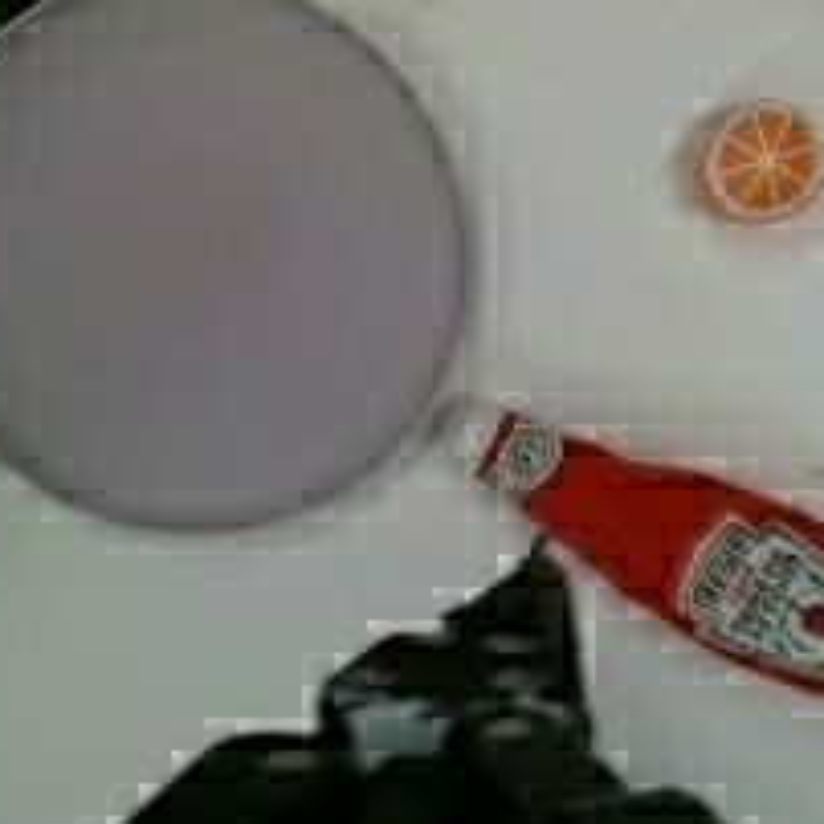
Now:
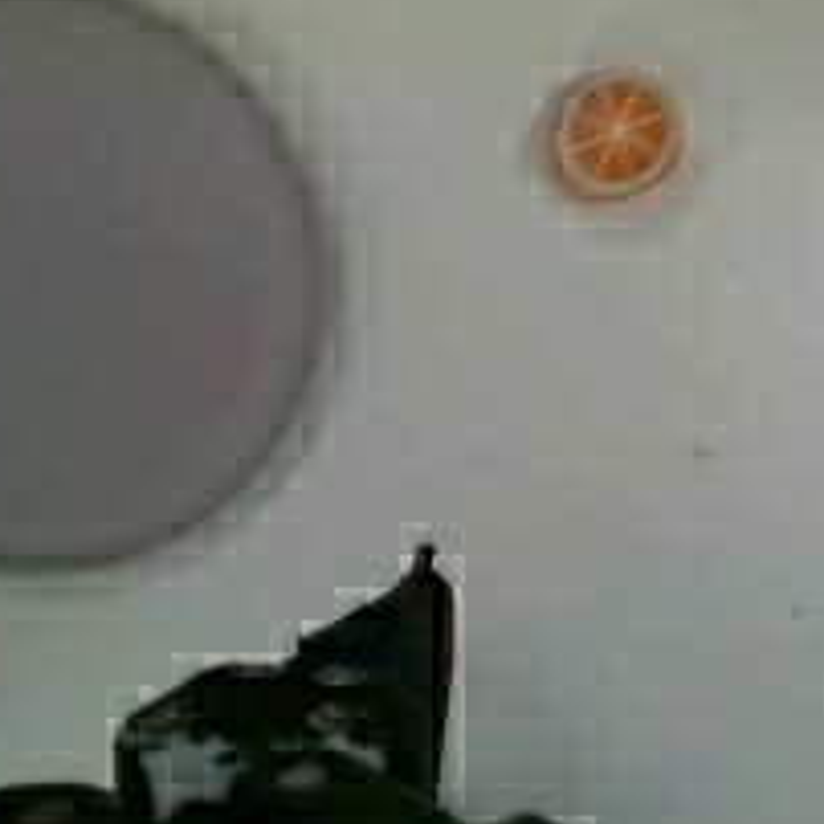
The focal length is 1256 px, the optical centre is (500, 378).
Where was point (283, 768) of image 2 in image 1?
on the gripper
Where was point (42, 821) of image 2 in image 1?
on the gripper
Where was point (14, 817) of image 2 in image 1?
on the gripper
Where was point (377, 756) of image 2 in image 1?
on the gripper
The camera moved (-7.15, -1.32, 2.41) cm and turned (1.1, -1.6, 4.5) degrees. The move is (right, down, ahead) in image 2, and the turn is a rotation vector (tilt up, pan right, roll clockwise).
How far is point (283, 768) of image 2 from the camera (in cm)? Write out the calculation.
Match in image 1: it moves with the camera, so can't triangulate
Depth by eye: about 10.1 cm
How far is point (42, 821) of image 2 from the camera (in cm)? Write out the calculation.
Match in image 1: it moves with the camera, so can't triangulate
Depth by eye: about 9.1 cm
